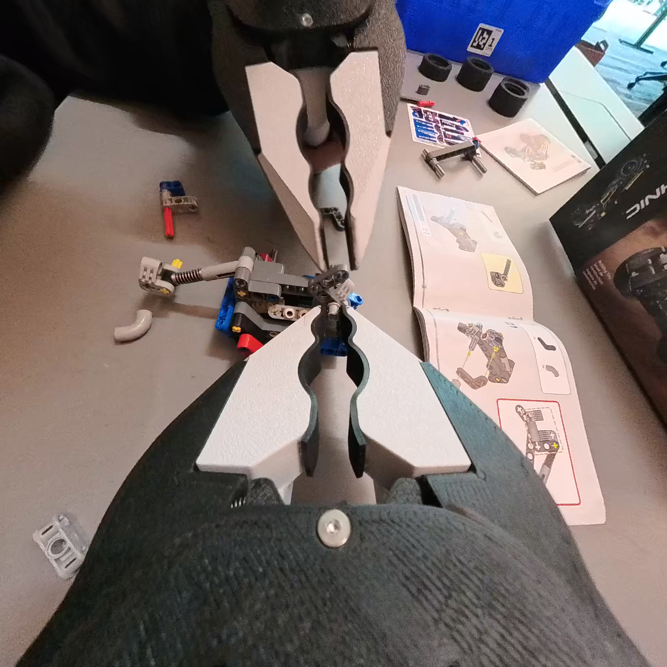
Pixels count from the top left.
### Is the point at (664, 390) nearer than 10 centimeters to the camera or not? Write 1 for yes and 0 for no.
0

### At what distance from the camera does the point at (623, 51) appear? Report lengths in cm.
321.8

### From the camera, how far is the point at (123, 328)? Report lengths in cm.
14.9

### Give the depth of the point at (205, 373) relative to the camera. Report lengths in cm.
15.5

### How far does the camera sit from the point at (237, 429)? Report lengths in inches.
2.8

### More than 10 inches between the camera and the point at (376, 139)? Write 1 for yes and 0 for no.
0

